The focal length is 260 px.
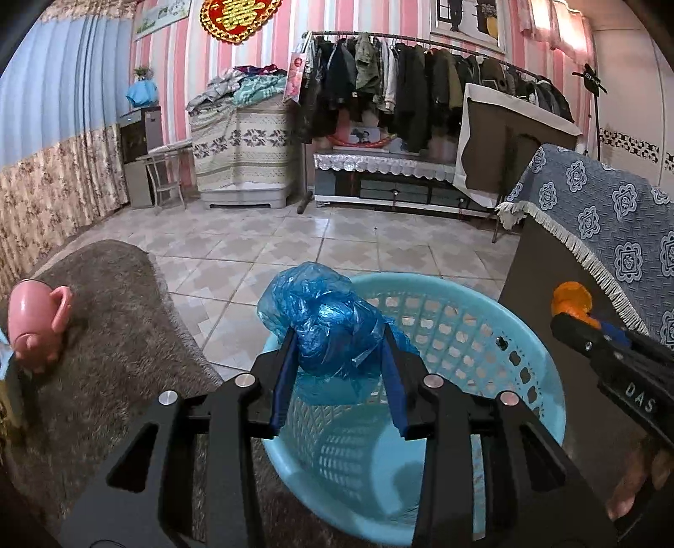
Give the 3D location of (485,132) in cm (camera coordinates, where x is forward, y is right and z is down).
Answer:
(124.3, 90.0, -82.4)

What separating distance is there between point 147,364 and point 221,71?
2510 mm

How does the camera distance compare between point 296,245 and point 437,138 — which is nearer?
point 296,245

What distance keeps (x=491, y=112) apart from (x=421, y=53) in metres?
0.606

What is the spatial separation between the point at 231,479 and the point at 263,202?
76.39 inches

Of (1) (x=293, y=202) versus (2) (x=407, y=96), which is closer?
(2) (x=407, y=96)

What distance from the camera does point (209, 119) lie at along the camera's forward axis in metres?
1.477

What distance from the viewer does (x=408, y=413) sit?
0.065m

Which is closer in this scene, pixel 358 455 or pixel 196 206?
pixel 358 455

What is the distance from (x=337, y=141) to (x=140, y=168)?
1893 mm

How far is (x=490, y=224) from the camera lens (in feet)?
5.970

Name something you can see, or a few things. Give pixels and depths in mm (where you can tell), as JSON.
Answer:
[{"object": "crumpled blue plastic bag", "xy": [324, 321], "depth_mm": 107}, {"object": "grey shaggy rug", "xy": [118, 321], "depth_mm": 177}, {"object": "clothes rack", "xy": [421, 89], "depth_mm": 1278}, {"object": "pink mug", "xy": [36, 325]}, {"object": "light blue perforated basket", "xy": [485, 329], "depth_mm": 242}, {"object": "peel", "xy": [571, 299]}]

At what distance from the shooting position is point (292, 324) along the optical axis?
108mm

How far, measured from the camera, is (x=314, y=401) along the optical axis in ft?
0.379

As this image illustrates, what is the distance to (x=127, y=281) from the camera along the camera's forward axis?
0.240m

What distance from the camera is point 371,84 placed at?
1.333 meters

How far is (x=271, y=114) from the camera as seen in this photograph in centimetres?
147.9

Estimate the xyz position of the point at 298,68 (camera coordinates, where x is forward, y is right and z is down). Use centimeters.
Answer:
(128.7, -25.0, -126.8)
